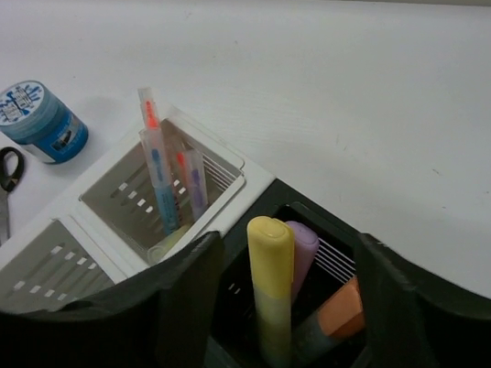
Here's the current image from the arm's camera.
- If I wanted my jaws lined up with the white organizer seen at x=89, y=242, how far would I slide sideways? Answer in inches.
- 4.5 inches left.
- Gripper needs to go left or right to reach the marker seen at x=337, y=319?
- Right.
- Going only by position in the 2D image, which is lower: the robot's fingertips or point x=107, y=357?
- Point x=107, y=357.
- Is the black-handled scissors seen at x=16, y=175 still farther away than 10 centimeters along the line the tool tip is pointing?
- Yes.
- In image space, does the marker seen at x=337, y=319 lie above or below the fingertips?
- Below.
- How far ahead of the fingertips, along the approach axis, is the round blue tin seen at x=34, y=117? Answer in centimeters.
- Approx. 20.7 centimeters.
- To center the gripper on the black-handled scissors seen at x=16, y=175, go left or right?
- Left.
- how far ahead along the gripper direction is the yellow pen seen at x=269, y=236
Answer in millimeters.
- Approx. 12 millimeters.
